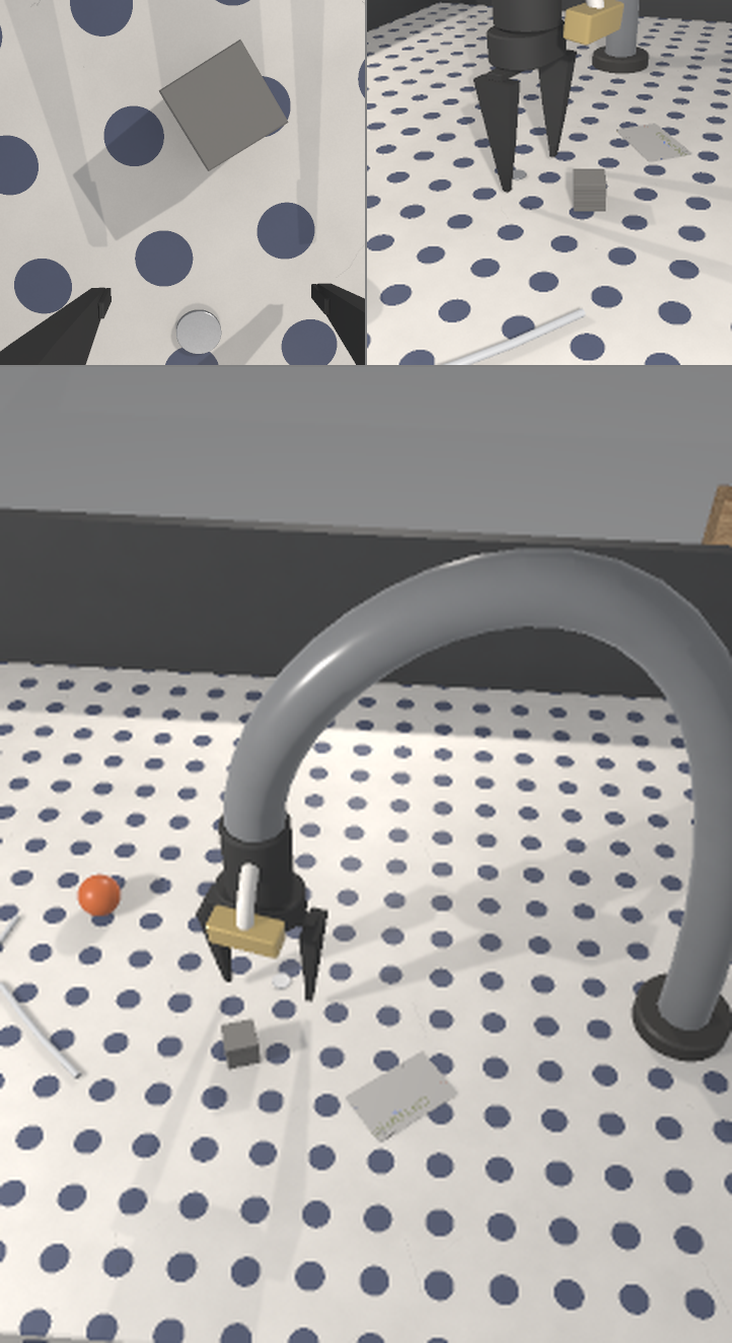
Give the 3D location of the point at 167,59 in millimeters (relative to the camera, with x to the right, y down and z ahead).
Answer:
(-5, -46, 148)

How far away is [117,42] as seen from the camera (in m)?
0.147

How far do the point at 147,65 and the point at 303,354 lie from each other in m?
0.132

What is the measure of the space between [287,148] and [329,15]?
0.051 m

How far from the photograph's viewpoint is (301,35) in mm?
147

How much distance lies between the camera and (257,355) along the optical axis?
0.532 ft

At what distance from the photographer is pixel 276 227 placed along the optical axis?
6.12 inches

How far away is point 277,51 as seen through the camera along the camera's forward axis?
14.7 cm

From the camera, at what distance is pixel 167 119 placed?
15.1 cm

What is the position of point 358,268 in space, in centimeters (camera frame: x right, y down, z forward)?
(7.1, 3.5, 15.7)

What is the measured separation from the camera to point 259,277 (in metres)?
0.158

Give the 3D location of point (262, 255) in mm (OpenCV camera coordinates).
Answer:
(32, 29, 157)

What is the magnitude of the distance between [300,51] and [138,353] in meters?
0.136

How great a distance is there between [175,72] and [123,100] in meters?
0.022

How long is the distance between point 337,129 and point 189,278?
0.082 metres

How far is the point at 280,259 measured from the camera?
0.157 m

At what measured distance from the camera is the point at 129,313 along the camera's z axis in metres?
0.160
